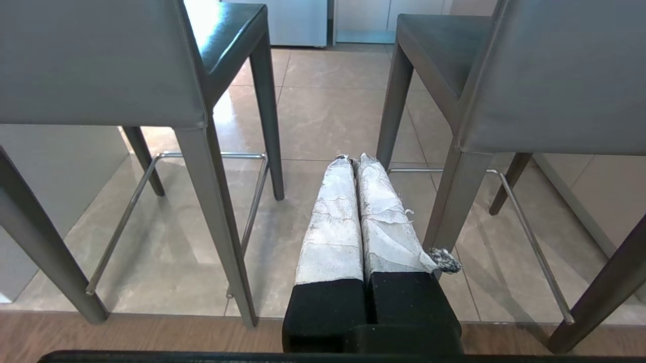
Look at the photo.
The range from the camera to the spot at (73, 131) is 0.934 m.
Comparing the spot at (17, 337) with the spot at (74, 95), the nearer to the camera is the spot at (74, 95).
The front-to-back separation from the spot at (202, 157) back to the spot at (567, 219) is 0.569 m.
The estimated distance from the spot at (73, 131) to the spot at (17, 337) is 0.539 m.
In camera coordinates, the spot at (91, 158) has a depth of 1.004 m.
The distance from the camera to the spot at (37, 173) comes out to 0.818 m.
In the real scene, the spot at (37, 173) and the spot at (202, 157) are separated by 0.692 m, point to point.
